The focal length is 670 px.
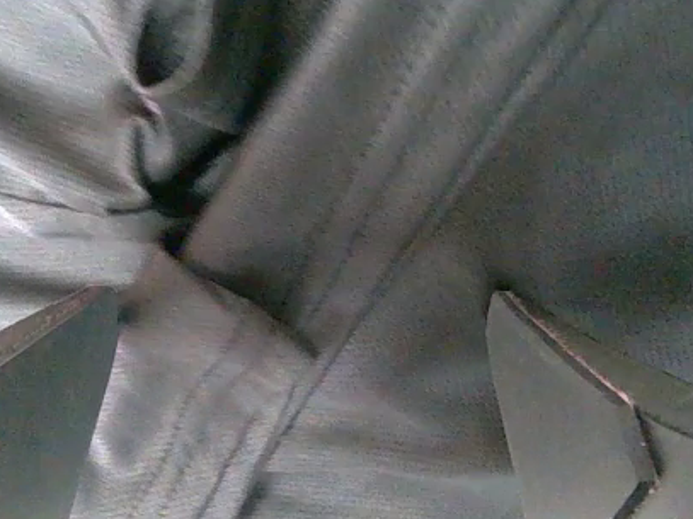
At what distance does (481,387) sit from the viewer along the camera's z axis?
0.160m

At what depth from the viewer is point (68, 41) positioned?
0.129m

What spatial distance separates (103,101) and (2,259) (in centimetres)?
5.8

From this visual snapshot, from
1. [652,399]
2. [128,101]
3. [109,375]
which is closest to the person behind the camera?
[652,399]

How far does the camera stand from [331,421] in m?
0.172

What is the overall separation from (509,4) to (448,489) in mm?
127

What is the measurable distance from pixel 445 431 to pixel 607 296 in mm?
54

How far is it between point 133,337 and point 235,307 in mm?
28

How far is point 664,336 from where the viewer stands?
0.144 m

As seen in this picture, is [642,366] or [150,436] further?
[150,436]

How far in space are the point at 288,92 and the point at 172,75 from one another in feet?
0.076

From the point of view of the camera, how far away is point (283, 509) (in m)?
0.196

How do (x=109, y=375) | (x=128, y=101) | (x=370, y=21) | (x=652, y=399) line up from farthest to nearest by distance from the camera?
(x=109, y=375)
(x=128, y=101)
(x=370, y=21)
(x=652, y=399)

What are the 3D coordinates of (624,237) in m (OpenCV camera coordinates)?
(0.056, -0.005, 0.136)

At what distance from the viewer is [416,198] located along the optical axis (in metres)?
0.130

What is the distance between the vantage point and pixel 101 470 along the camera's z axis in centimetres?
17.3

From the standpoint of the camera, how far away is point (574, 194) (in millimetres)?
132

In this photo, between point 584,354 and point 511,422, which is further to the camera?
point 511,422

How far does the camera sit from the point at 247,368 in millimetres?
155

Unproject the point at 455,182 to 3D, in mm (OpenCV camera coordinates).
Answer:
(21, -15, 129)

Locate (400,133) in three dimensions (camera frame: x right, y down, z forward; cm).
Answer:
(1.0, -2.3, 12.4)

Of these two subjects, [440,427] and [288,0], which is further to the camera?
[440,427]

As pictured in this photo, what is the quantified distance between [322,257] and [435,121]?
38 mm
